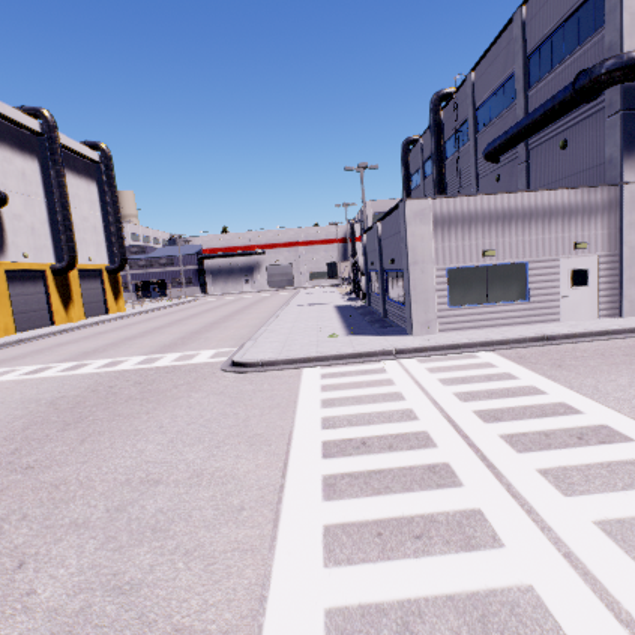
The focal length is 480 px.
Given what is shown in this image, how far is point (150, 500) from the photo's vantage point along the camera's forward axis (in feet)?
22.0

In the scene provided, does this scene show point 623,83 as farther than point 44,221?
No

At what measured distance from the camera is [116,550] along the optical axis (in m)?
5.52

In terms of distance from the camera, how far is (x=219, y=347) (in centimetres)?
2112

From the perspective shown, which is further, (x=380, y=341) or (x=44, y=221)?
(x=44, y=221)

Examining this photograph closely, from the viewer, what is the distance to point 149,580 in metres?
4.88

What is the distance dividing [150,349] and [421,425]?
669 inches

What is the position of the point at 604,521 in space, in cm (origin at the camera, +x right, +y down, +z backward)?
(313, 223, -494)

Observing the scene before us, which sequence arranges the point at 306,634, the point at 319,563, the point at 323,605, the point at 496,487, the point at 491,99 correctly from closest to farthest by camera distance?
the point at 306,634 < the point at 323,605 < the point at 319,563 < the point at 496,487 < the point at 491,99

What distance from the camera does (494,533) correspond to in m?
4.96

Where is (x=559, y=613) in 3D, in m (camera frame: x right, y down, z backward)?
(2.00, 2.45, -3.73)

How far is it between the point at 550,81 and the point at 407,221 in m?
11.7

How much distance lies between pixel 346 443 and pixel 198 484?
8.06 feet

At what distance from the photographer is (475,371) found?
12.3 metres

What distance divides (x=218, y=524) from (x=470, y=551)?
2.98 meters

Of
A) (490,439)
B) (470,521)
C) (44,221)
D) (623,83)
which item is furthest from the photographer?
(44,221)

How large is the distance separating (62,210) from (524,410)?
132 ft

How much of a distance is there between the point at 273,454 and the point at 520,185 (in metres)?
23.1

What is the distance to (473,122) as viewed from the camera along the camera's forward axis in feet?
106

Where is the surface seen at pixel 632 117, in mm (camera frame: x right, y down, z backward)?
(11304, -7094, -16710)

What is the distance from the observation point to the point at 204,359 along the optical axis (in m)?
18.3

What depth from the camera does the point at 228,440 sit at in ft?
29.1

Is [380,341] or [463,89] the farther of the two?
[463,89]
